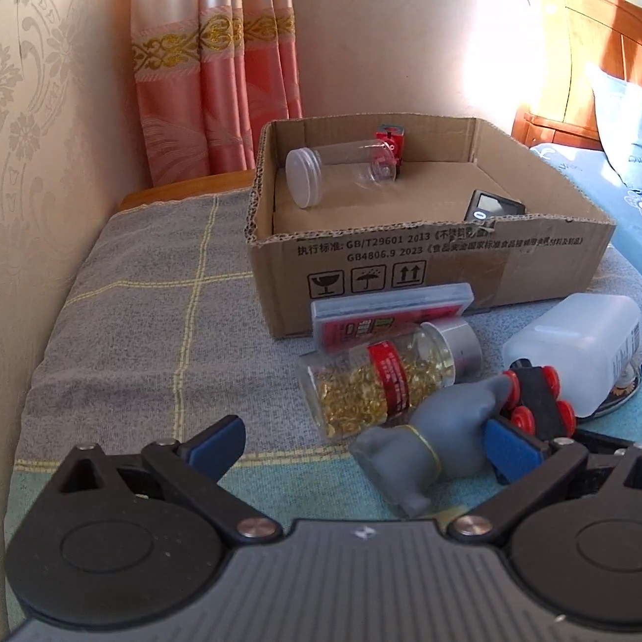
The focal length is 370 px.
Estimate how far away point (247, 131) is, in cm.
47.9
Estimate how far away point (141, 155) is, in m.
0.43
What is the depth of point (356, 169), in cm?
31.7
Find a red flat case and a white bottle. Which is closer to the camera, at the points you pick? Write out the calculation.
Red flat case: at (389, 316), depth ≈ 18.9 cm
White bottle: at (577, 346), depth ≈ 16.0 cm
Depths: 16.0 < 18.9
Answer: white bottle
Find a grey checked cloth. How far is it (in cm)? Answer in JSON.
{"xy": [147, 321], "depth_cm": 23.1}
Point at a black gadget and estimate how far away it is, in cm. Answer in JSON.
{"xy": [495, 208], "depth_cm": 30.1}
